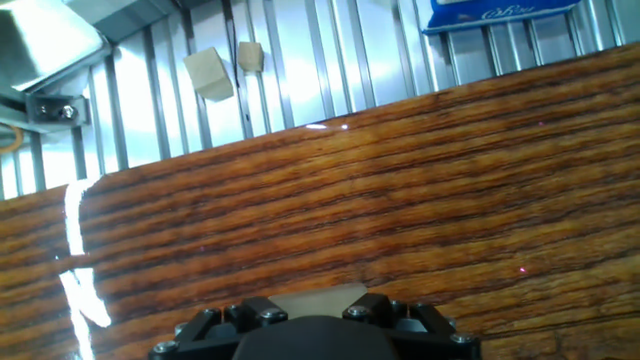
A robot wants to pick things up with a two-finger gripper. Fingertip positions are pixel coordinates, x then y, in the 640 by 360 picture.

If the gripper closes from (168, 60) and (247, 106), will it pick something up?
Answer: Yes

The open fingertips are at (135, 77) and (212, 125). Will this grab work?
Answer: No

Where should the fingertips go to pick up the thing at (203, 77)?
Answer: [[185, 88], [238, 67]]

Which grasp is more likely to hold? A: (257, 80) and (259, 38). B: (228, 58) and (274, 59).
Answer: A

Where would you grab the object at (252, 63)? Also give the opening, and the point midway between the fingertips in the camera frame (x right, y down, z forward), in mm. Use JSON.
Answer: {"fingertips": [[228, 36], [280, 77]], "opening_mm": 65, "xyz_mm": [-65, -113, 428]}

